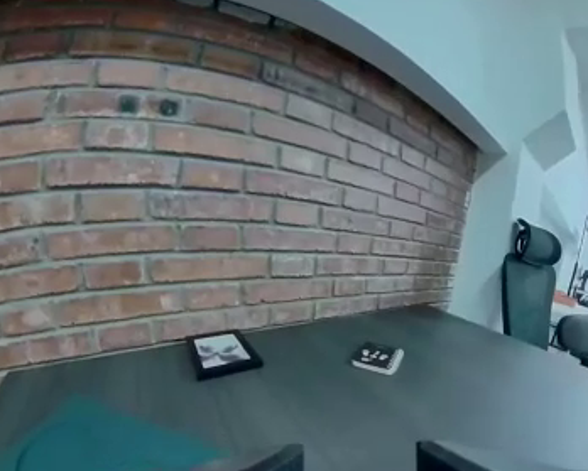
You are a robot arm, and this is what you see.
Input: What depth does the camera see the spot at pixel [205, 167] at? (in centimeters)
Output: 48.8 centimeters.
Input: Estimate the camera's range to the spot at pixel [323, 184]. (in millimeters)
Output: 603 millimeters.
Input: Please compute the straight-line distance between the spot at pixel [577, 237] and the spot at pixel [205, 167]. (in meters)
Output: 3.256 meters.
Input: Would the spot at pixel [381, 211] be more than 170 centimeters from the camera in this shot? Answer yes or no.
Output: No.
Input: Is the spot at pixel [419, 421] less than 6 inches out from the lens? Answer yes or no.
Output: No.
